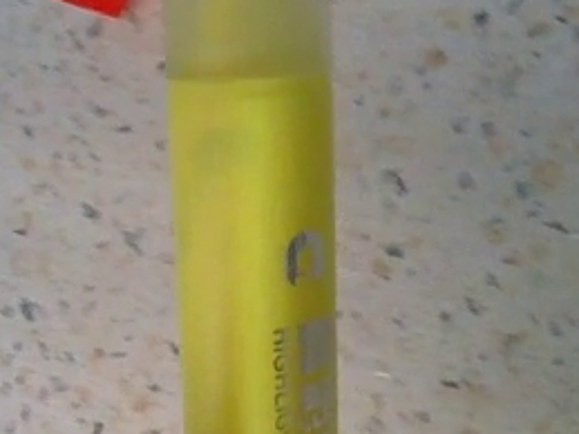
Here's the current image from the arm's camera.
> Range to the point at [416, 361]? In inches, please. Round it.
5in from the camera.
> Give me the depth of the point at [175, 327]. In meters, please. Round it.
0.16m, roughly.
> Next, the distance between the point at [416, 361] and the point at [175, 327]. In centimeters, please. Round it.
Estimated: 5cm.
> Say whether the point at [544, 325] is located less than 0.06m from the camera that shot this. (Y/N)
N
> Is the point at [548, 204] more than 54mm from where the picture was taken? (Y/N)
Y
